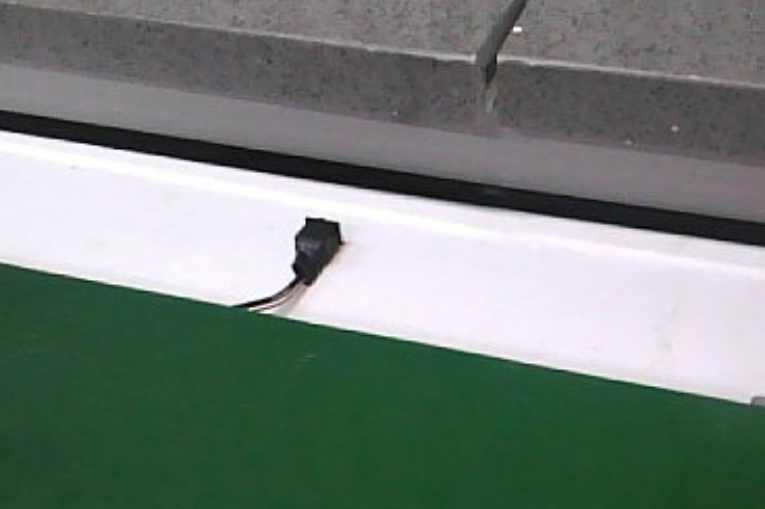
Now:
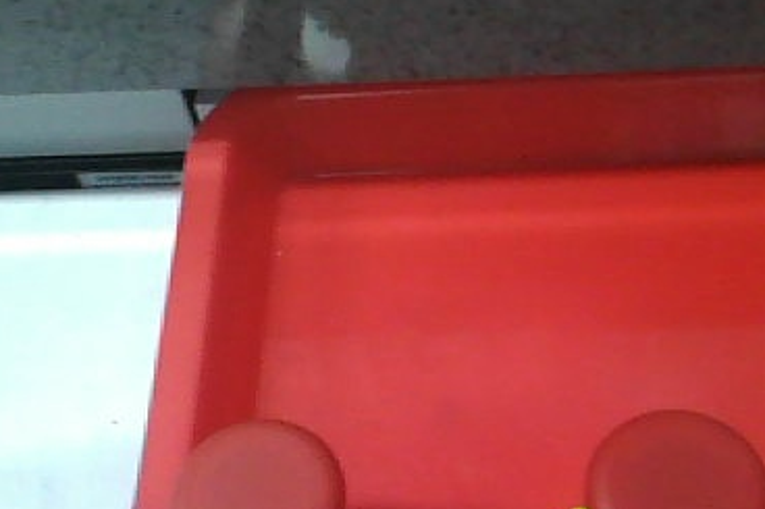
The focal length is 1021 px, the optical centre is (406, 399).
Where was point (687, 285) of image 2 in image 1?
out of view
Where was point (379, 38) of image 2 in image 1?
out of view
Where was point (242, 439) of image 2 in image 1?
out of view
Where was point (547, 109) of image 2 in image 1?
out of view
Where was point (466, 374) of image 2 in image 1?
out of view
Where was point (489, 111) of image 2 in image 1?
out of view
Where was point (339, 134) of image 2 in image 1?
out of view
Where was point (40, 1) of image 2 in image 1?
out of view
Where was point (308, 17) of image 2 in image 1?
out of view
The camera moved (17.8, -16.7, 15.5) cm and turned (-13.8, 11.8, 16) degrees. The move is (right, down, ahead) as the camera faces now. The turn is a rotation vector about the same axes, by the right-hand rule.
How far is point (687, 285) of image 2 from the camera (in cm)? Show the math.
In image 1: out of view, so can't triangulate
Depth ≈ 32.5 cm
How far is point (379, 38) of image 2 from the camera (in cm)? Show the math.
In image 1: out of view, so can't triangulate
Depth ≈ 28.8 cm
